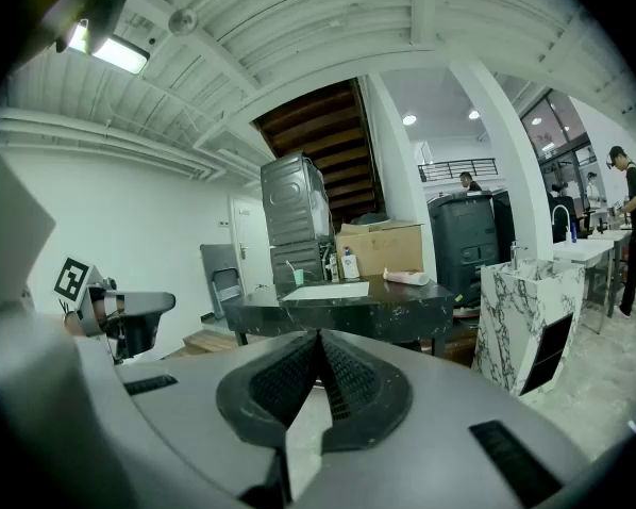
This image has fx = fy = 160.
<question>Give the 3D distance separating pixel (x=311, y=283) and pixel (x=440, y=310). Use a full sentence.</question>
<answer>The real-world distance between pixel (x=311, y=283) and pixel (x=440, y=310) is approximately 0.75 metres.</answer>
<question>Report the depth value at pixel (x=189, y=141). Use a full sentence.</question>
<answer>Looking through the camera, pixel (x=189, y=141) is about 1.55 metres away.</answer>
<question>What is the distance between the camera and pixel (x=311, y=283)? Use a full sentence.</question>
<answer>The estimated depth of pixel (x=311, y=283) from the camera is 1.04 metres.</answer>
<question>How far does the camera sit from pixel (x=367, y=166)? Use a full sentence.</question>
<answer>Looking through the camera, pixel (x=367, y=166) is about 2.18 metres away.</answer>
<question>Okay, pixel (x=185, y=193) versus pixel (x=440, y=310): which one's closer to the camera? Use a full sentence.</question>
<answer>For pixel (x=185, y=193) versus pixel (x=440, y=310), closer to the camera is pixel (x=440, y=310).</answer>
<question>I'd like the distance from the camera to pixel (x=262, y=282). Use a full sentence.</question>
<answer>Measured from the camera, pixel (x=262, y=282) is 3.32 metres away.</answer>
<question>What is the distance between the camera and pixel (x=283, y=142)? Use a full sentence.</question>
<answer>Measured from the camera, pixel (x=283, y=142) is 1.85 metres away.</answer>
